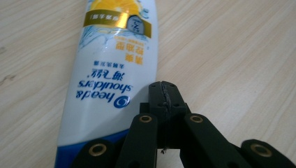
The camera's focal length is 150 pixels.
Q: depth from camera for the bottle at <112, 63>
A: 11.0 centimeters
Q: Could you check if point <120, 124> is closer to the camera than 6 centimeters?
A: Nope
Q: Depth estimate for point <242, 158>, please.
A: 4.8 centimeters
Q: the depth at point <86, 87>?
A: 10.4 centimeters
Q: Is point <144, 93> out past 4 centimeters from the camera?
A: Yep
